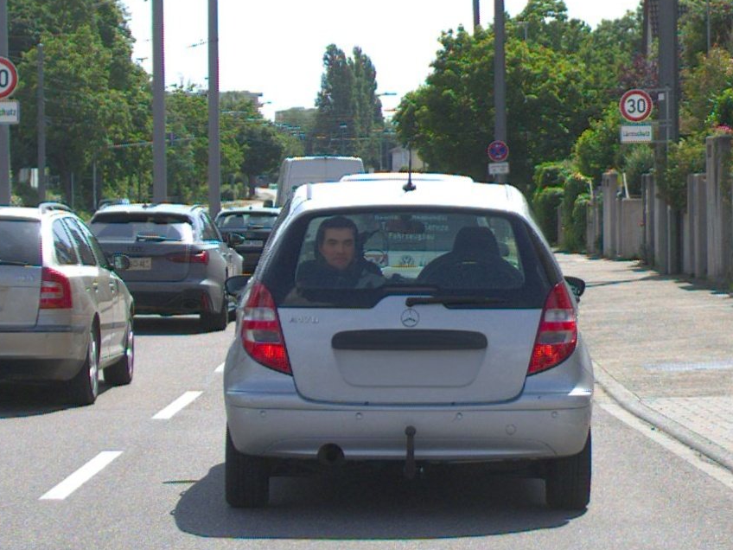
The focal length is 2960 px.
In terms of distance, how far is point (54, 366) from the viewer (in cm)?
2067

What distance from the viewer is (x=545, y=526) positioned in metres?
13.6

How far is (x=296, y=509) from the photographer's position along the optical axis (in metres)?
14.3

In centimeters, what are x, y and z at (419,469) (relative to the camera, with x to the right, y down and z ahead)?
(24, 86, 1323)

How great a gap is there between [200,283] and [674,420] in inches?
557

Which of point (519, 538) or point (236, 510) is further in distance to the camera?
point (236, 510)

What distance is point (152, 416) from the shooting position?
20738 millimetres

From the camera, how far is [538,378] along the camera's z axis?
13.3 m

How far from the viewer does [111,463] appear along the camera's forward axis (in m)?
16.8

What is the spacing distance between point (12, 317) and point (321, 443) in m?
7.72

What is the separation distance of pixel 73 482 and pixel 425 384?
9.77ft

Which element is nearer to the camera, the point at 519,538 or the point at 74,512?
the point at 519,538

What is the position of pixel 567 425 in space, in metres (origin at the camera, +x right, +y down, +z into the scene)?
(0.90, 0.67, 13.24)

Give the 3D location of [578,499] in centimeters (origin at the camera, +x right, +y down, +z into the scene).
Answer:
(98, 102, 1363)

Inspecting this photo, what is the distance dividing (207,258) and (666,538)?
2097 centimetres

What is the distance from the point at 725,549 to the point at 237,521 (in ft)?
7.85

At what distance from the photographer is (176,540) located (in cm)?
1302

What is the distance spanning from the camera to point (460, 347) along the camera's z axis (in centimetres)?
1326

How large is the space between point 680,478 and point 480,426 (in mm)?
3176

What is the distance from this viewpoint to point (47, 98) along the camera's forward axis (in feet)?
135

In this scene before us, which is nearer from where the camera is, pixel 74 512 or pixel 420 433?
pixel 420 433
